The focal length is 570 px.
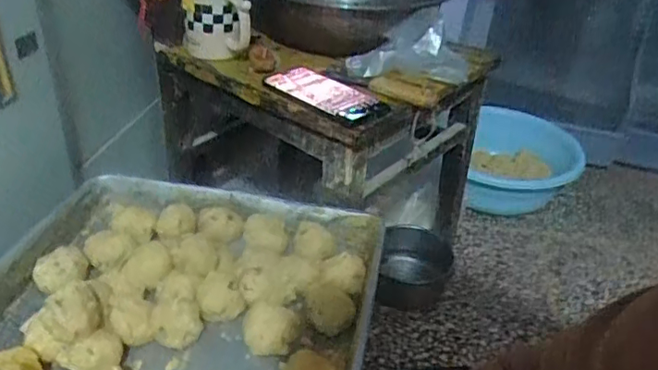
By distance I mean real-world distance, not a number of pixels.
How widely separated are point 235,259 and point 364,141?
0.21 meters

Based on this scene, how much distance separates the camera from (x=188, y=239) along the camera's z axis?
0.61 meters

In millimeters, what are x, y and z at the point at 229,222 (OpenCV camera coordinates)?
(-119, 45, 679)

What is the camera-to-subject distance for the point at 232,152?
1.23 metres

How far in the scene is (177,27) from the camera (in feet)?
2.69

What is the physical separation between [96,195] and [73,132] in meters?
0.13

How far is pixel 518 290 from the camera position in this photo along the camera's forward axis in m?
1.05

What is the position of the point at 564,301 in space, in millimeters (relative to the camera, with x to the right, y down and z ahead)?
(423, 209, 1022)

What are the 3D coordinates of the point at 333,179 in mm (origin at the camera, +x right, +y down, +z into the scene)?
(5, -6, 701)

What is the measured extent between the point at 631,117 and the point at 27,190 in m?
1.25

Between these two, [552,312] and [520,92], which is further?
[520,92]

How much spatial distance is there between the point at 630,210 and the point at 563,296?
0.39 metres

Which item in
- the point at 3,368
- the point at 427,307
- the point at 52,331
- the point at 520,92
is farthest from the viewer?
the point at 520,92

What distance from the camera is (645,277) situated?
3.620ft

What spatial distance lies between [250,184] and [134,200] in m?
0.57

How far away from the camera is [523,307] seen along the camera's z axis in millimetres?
1017

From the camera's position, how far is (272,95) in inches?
28.63

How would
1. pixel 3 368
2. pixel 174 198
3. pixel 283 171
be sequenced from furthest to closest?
pixel 283 171 > pixel 174 198 > pixel 3 368

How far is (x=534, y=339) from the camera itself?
97.1cm

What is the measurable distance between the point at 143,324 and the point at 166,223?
0.15 m

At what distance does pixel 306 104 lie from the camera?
0.70 m

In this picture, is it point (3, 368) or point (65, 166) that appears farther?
point (65, 166)
